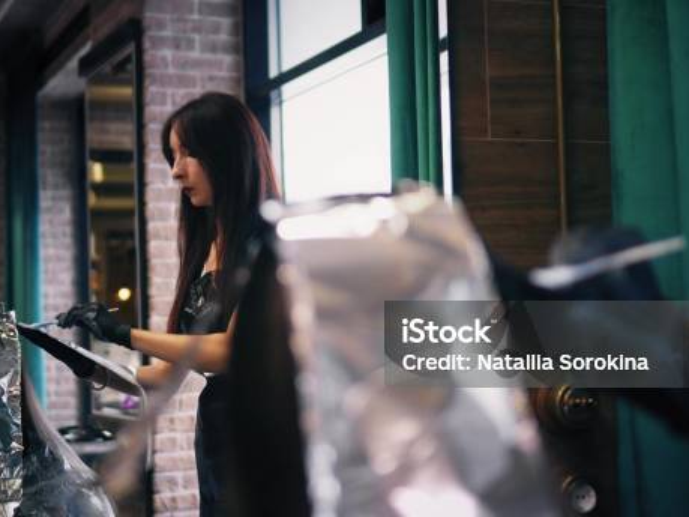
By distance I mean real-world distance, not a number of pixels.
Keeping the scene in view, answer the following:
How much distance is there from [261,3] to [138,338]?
94.1 inches

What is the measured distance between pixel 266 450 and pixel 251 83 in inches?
146

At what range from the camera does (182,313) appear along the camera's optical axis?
2.37 meters

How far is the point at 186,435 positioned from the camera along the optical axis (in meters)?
4.22

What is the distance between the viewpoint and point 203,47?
4255 mm

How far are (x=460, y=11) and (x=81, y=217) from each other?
5.01 metres

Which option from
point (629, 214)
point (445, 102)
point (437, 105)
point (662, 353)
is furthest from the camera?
point (445, 102)

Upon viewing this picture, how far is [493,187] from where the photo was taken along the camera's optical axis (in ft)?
6.97

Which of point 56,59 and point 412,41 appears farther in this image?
point 56,59

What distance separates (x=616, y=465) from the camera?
2.03 metres

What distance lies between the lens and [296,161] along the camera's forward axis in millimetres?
4194

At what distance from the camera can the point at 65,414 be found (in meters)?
6.26

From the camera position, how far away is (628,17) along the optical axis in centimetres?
188

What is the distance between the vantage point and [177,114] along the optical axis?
2.33 meters

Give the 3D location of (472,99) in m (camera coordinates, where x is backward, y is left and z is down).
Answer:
(-2.13, -0.27, -0.34)

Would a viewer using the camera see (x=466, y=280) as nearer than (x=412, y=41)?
Yes

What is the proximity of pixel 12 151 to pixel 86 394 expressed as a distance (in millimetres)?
1697

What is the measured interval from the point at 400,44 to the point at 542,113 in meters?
0.37

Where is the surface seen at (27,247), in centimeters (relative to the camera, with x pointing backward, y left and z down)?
(-618, 201, -7)

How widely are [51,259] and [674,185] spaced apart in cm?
532

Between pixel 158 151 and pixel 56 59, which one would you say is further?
pixel 56 59

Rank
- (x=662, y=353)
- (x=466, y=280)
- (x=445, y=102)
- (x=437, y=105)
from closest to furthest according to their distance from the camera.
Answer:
(x=466, y=280), (x=662, y=353), (x=437, y=105), (x=445, y=102)

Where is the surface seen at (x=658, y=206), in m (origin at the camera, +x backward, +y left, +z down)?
(-1.83, -0.57, -0.09)
